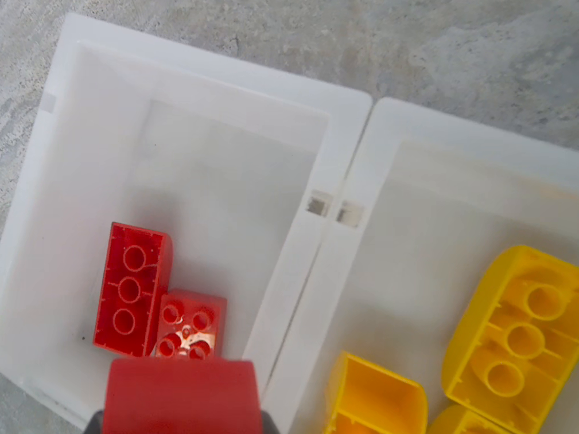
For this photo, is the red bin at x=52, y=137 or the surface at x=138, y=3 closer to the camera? red bin at x=52, y=137
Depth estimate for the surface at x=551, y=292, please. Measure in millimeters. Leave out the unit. 183
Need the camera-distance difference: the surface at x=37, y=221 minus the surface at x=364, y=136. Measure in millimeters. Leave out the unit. 21
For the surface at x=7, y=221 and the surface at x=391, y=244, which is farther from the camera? surface at x=391, y=244
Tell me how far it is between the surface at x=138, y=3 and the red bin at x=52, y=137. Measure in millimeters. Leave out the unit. 117
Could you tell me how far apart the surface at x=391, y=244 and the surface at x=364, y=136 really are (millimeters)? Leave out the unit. 86
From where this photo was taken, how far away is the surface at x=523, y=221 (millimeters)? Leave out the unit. 202
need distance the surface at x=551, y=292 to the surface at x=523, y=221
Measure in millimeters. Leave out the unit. 32
